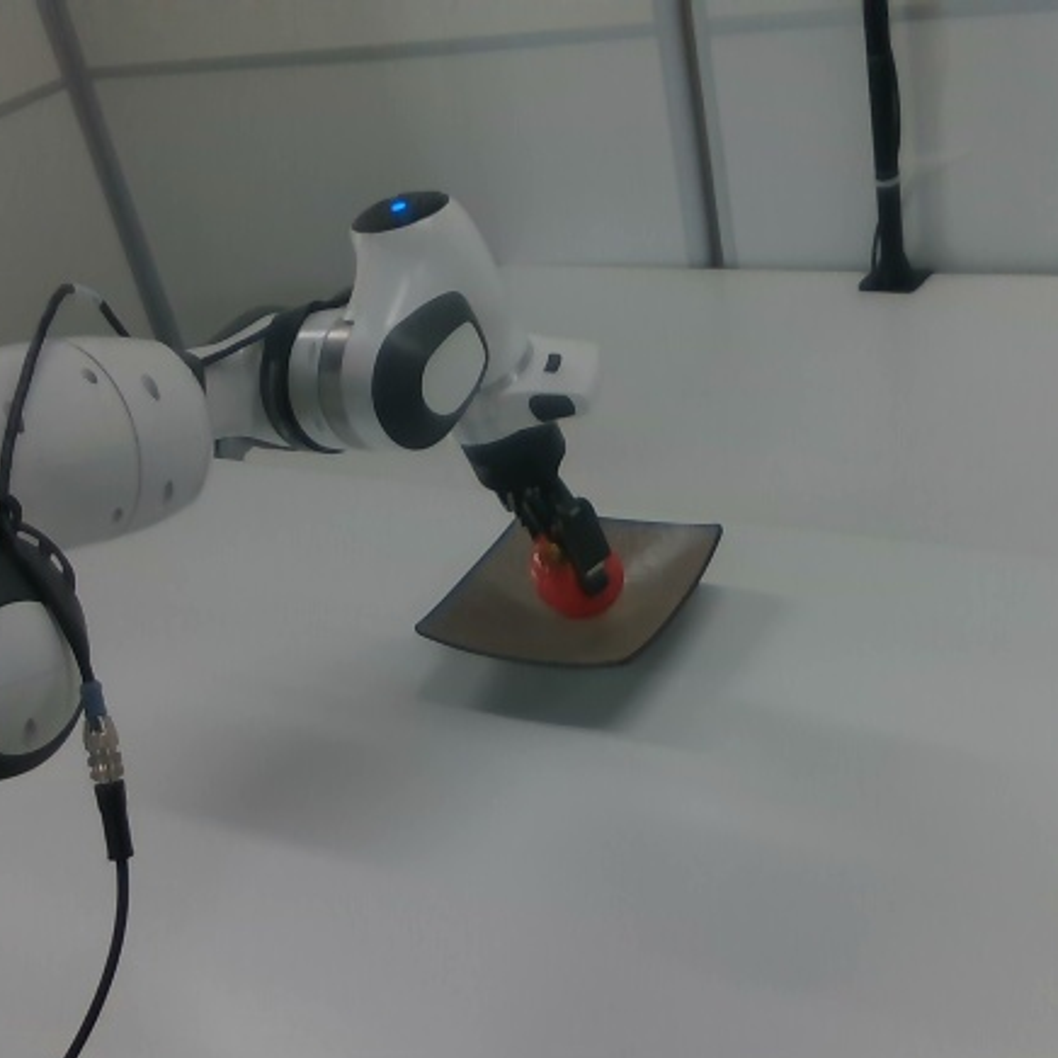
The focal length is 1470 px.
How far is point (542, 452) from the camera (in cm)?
110.8
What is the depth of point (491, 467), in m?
1.11
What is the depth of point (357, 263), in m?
0.98
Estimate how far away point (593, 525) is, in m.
1.12
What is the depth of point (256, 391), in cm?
99.4
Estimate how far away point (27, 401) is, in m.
0.72
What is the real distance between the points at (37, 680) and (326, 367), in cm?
37.0
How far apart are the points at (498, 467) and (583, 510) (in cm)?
7.2
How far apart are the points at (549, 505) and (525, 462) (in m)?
0.04
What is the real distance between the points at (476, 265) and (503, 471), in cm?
16.7
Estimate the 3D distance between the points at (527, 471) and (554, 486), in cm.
2.8
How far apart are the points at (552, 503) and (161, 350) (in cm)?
39.6
